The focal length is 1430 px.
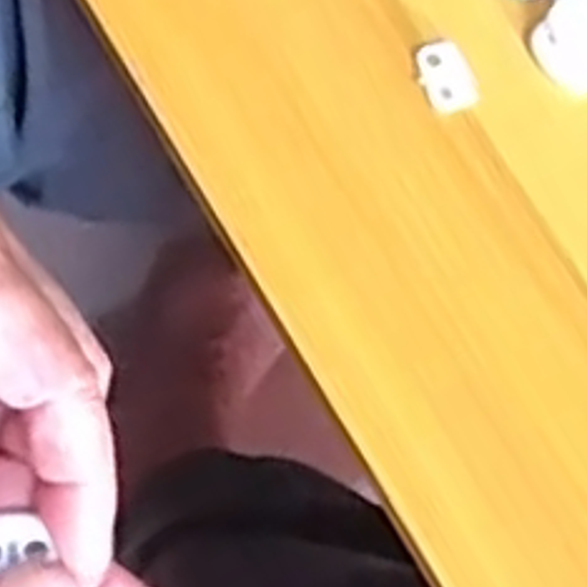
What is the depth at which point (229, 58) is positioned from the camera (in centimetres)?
39.3

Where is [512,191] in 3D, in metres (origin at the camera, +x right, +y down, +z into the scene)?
(0.059, -0.028, 0.399)

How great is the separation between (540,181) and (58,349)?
0.514ft

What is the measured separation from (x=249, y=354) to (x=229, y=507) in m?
0.149

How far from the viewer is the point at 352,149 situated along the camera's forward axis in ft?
1.304

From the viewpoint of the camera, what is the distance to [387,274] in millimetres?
400

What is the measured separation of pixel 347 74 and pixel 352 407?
0.302 ft

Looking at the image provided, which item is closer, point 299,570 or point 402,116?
point 402,116

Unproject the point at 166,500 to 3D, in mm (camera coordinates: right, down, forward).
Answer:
(-64, 105, 723)

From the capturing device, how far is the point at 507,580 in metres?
0.387

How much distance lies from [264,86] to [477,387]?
101mm

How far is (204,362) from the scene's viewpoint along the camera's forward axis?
0.801m

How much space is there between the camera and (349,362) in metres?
0.401

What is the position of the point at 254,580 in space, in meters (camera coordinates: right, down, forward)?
(-0.017, 0.121, 0.604)

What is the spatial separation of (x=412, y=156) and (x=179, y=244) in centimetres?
49.0

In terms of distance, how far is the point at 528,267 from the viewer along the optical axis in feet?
1.307

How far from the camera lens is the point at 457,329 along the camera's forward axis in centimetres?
39.9

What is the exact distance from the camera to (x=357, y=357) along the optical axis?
401 mm

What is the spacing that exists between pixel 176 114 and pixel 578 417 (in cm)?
13.6
